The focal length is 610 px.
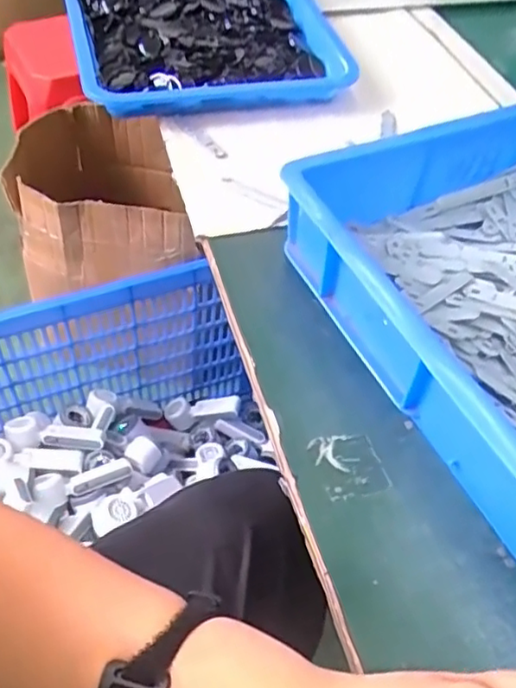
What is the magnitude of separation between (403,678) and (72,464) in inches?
32.69

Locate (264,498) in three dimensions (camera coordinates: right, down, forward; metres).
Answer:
(0.006, 0.150, 0.591)

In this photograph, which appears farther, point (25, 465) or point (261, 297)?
point (25, 465)

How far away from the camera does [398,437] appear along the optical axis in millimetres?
463

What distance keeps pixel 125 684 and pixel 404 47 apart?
0.867 metres

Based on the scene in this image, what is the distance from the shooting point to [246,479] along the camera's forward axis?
62.2 cm

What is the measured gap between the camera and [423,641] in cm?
37.1

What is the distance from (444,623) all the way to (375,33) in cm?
80.1

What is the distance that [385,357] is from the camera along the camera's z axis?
48.2 centimetres

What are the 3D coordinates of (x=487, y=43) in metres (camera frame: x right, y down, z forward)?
(0.378, -0.497, 1.073)

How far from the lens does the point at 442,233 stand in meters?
0.590

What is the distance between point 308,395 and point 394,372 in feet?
0.222

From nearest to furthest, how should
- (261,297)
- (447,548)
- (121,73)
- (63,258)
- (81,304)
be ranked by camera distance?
1. (447,548)
2. (261,297)
3. (121,73)
4. (81,304)
5. (63,258)

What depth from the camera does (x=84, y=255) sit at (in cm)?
114.3

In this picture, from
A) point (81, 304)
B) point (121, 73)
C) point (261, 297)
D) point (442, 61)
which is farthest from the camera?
point (81, 304)

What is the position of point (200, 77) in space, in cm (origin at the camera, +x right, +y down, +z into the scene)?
(-6.9, -31.0, 73.2)

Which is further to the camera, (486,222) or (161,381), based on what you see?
(161,381)

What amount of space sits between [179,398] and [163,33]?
706mm

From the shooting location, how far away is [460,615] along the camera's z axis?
381mm

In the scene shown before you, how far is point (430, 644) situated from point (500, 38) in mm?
1020

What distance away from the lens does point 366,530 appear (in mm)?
411

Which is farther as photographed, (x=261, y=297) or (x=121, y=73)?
(x=121, y=73)

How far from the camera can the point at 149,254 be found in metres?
1.114
